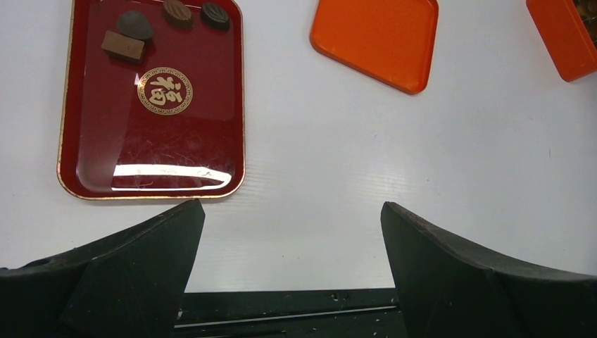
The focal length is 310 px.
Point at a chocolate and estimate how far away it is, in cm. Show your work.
Location: (125, 48)
Endpoints: (120, 58), (127, 36)
Size in the image = √((127 - 120)² + (58 - 36)²) = 23 px
Real size ≈ 2.4 cm
Distance from the camera = focal length · real size / size in the image = 310 · 2.4 / 23 = 32.3 cm
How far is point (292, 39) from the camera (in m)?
0.394
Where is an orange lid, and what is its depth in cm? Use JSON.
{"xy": [374, 34], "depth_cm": 43.5}
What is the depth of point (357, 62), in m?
0.417
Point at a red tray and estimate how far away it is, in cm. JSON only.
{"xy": [143, 151], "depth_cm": 31.1}
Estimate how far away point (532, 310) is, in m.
0.052
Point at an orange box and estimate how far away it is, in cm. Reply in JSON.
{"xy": [571, 46], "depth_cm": 53.9}
